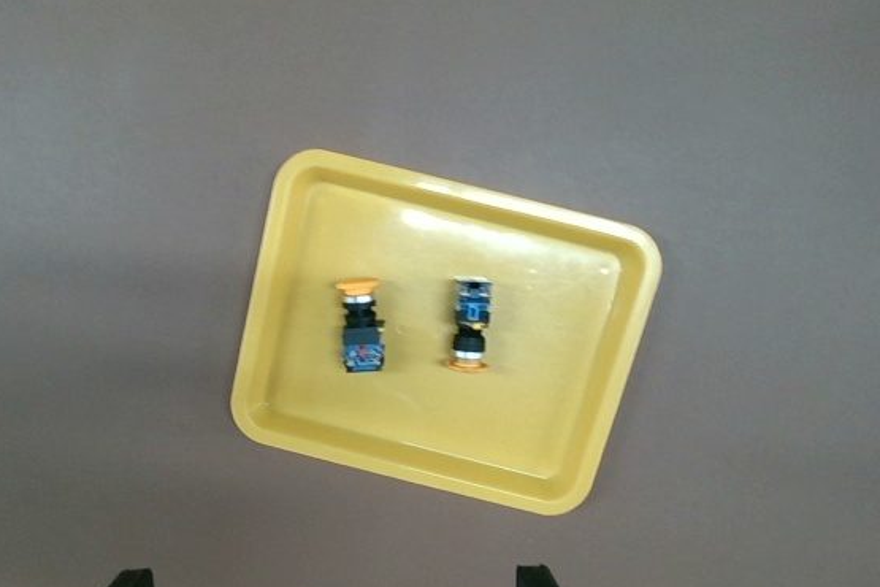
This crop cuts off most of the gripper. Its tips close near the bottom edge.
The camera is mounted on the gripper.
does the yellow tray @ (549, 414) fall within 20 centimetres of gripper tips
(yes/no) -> no
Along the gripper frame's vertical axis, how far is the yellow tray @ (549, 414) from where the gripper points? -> down: 4.3 centimetres
